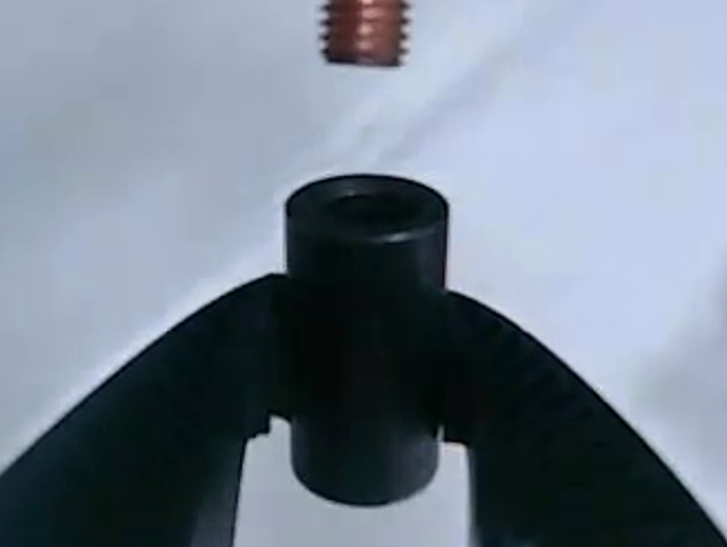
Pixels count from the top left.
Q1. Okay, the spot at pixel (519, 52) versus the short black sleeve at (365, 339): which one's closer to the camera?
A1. short black sleeve at (365, 339)

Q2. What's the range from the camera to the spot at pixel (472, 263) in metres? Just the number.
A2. 0.388

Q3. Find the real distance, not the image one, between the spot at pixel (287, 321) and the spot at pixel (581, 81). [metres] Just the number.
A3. 0.330

